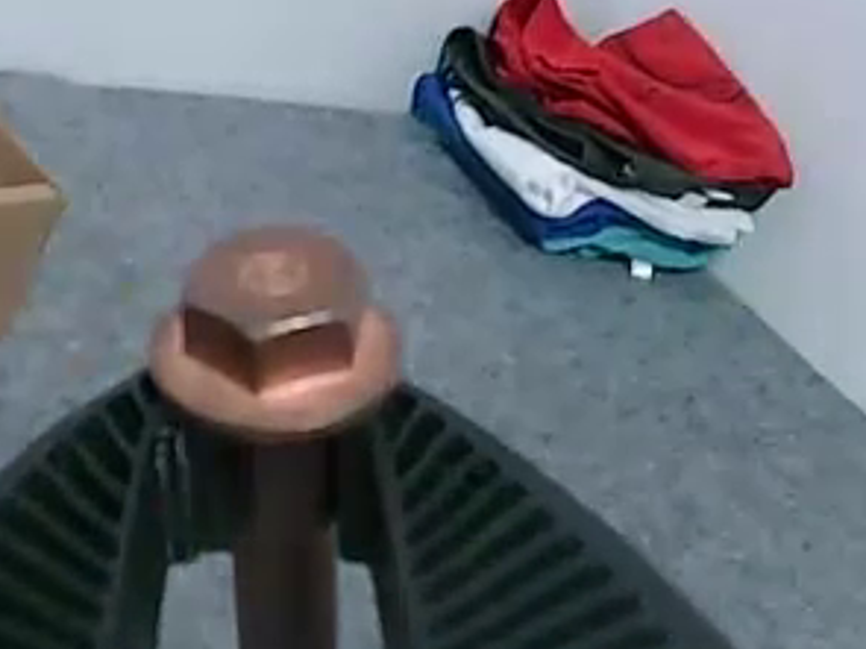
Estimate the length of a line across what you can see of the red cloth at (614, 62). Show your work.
Real span ≈ 18.0 cm
Edges: (500, 12), (777, 133)
Span in pixels = sqrt((777 - 500)^2 + (133 - 12)^2) = 302 px
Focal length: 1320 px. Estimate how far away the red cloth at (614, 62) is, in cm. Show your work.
Distance = focal length * real span / span in pixels = 1320 * 18.0 / 302 = 78.7 cm
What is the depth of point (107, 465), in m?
0.112
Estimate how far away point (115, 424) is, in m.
0.117
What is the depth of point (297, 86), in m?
0.752
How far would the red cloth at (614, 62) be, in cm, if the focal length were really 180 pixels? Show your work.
Distance = focal length * real span / span in pixels = 180 * 18.0 / 302 = 10.7 cm
